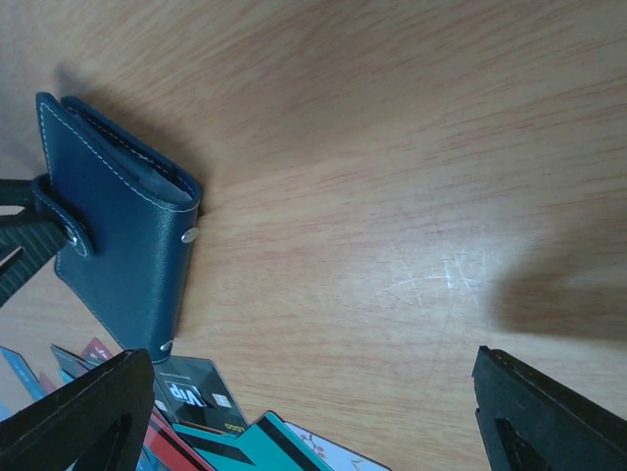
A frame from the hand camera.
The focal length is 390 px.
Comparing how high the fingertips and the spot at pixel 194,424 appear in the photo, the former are higher.
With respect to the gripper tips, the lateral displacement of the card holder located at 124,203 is 66 mm left.
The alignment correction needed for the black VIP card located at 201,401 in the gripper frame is 63 mm left and 106 mm down.
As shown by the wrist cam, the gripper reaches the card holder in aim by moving up.
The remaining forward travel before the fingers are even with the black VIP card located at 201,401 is 80 mm.
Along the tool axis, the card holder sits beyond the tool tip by 53 mm.
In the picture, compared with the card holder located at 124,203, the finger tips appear lower.
